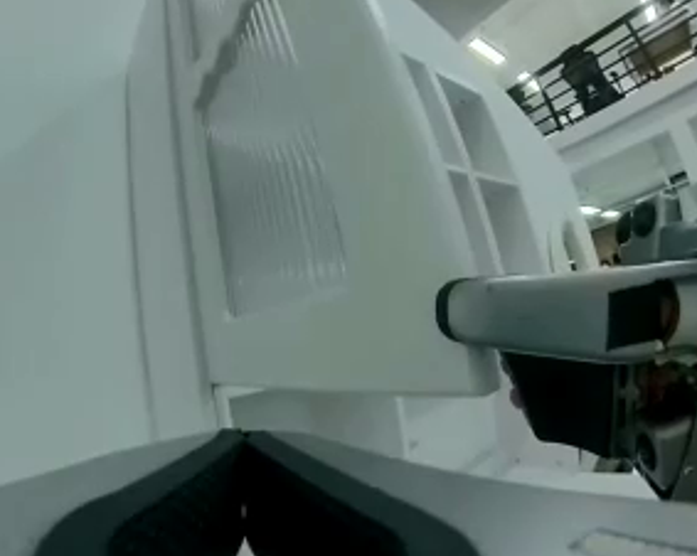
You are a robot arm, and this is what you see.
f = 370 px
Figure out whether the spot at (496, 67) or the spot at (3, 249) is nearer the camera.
the spot at (3, 249)

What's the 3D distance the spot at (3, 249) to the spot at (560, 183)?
2687 mm

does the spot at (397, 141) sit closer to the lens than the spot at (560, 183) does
yes

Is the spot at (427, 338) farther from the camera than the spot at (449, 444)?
no

